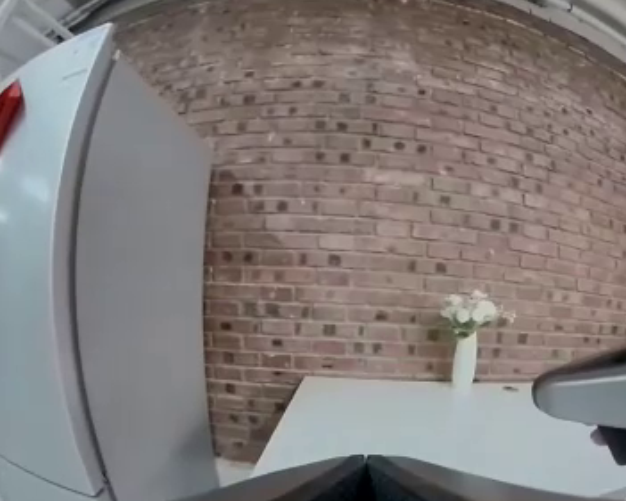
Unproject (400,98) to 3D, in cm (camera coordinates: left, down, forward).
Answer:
(-30.0, -58.3, 96.2)

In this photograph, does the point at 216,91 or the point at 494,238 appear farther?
the point at 216,91

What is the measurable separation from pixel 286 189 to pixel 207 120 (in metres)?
0.45

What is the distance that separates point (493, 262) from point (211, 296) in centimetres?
102.5

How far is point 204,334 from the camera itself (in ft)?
3.11

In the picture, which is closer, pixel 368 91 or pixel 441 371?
pixel 441 371

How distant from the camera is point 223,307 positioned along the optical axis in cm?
94.8

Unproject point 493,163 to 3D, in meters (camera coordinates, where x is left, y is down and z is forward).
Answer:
(-0.649, -0.366, 0.888)

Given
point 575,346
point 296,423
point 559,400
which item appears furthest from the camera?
point 575,346

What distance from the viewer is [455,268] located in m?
0.86

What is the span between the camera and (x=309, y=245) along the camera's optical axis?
3.060 ft

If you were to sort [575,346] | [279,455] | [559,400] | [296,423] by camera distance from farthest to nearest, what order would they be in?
[575,346] > [296,423] > [279,455] > [559,400]

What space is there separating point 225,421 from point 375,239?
88.7 cm

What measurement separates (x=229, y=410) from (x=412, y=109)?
1.32 m

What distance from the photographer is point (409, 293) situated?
0.87m

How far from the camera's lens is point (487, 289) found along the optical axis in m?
0.83

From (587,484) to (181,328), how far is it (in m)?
1.07

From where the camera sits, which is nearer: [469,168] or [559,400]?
[559,400]

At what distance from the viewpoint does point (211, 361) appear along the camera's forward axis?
3.061ft

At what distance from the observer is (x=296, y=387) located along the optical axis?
87.8cm

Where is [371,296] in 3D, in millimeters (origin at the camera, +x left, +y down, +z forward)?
(-196, 153, 882)

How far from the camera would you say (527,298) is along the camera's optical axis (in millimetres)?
803

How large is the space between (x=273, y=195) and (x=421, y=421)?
85.1 centimetres
